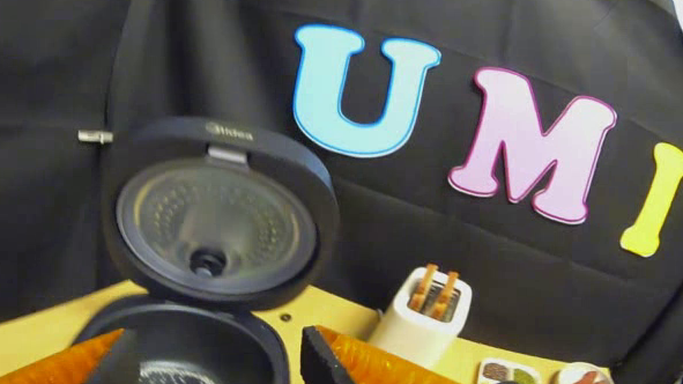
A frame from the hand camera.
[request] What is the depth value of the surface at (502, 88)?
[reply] 74.0 cm
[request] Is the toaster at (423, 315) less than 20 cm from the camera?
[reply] No
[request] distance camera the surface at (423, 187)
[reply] 80.3 cm
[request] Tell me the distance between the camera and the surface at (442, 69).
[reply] 76.2 cm
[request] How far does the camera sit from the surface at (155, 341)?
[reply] 37.3 cm
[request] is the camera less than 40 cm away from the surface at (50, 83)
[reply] No
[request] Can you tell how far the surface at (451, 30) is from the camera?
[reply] 73.8 cm
